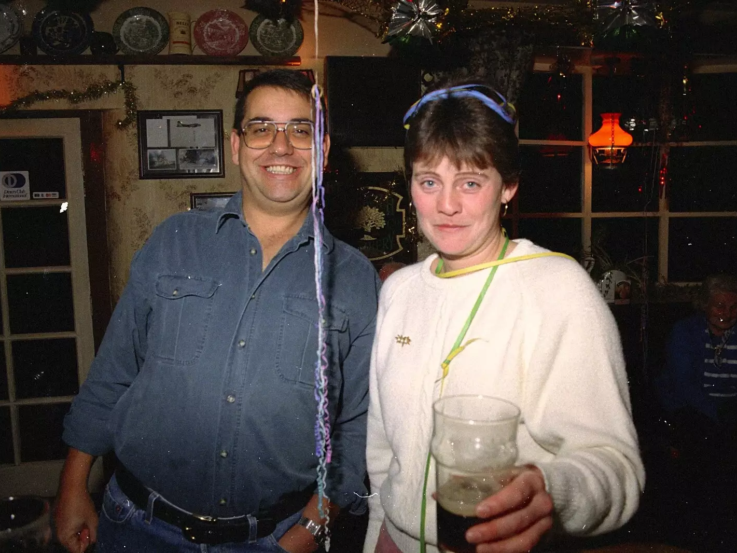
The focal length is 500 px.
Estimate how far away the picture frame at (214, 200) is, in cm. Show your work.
Opposite edges: (190, 196), (233, 195)
Actual size ≈ 34.7 cm
Size in pixels = √((233 − 190)² + (196 − 195)²) = 43 px
Depth = focal length × actual size ÷ size in pixels = 500 × 34.7 ÷ 43 = 403.5 cm
